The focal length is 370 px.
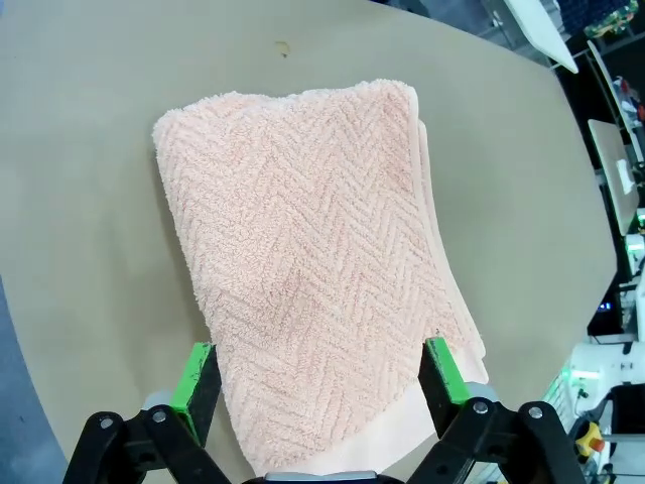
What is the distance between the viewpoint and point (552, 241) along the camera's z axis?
539 mm

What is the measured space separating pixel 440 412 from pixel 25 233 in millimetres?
243

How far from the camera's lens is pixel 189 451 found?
0.273ft

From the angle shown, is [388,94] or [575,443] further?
[575,443]

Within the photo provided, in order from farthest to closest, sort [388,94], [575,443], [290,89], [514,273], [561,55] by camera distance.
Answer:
[561,55] → [575,443] → [514,273] → [290,89] → [388,94]

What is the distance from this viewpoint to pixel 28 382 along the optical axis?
0.161 m

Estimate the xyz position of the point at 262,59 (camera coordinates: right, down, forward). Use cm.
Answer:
(-5.2, -16.7, 29.4)

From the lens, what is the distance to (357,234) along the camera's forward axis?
9.64 inches

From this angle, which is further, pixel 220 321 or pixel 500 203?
pixel 500 203

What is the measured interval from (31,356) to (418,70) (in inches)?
19.26

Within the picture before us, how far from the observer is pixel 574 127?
31.37 inches

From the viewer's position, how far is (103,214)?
0.207m

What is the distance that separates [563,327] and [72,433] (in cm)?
66.8

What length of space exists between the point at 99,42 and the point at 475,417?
32.6cm

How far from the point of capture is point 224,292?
204 millimetres

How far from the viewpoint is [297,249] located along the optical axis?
22.7 centimetres

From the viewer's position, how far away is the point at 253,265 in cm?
21.3

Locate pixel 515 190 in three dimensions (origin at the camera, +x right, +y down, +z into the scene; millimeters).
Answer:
(291, -86, 491)

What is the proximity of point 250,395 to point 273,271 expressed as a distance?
7.6cm

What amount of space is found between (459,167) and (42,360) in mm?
449

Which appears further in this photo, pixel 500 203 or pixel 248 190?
pixel 500 203

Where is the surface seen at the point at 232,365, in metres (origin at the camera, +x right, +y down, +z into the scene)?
(-0.051, 0.068, 0.201)

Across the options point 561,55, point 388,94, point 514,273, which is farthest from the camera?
point 561,55
